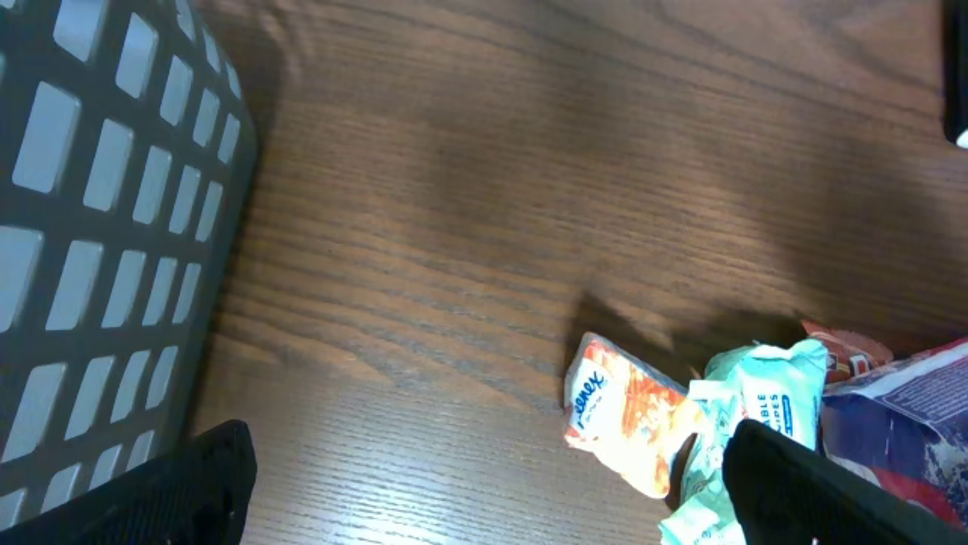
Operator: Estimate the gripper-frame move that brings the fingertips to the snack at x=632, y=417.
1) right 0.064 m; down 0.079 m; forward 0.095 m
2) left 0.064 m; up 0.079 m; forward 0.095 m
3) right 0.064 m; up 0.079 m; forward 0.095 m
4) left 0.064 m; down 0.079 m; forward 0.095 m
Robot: 1
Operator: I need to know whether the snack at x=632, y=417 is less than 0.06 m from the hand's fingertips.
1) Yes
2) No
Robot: 2
